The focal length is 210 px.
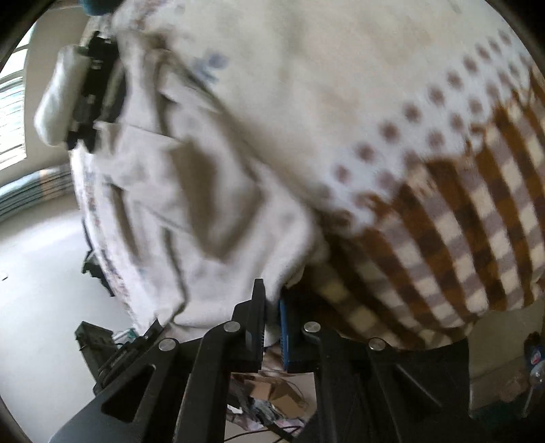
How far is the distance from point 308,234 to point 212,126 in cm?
11.5

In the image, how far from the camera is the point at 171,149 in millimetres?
167

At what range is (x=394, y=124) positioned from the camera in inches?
3.66

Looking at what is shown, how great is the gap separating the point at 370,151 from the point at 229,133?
0.106 metres

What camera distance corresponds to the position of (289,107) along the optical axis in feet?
0.408

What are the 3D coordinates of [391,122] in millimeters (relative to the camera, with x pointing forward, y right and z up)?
(94, 74, 63)

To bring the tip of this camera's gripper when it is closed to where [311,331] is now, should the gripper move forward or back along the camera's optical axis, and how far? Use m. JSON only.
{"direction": "back", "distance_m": 0.051}

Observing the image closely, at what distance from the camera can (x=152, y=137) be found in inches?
7.27

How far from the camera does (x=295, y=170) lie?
0.461 ft

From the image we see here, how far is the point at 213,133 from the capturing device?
155 mm

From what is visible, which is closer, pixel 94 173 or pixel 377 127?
pixel 377 127

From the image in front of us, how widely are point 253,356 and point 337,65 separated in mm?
161

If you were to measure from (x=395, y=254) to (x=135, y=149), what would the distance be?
286 mm

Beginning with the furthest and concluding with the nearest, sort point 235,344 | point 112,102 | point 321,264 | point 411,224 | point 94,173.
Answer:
point 94,173, point 112,102, point 321,264, point 411,224, point 235,344

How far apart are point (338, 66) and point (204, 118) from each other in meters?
0.113

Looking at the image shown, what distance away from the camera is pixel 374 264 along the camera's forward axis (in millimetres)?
132

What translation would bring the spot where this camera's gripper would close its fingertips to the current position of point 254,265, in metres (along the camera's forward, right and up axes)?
(0.048, -0.010, 0.006)

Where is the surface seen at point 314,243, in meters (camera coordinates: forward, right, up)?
(0.134, 0.033, -0.009)

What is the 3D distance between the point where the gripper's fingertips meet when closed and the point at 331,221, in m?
0.063

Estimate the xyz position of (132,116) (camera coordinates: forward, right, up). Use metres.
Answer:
(0.207, -0.177, 0.151)

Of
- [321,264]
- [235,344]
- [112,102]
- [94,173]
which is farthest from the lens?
[94,173]

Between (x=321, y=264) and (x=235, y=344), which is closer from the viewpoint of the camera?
(x=235, y=344)

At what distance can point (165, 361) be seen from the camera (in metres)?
0.058

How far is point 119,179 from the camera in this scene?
0.246 meters

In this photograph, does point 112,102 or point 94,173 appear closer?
point 112,102

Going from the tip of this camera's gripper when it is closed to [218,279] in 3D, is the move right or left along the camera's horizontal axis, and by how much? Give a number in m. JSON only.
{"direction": "left", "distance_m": 0.050}

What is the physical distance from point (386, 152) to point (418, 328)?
13.9 centimetres
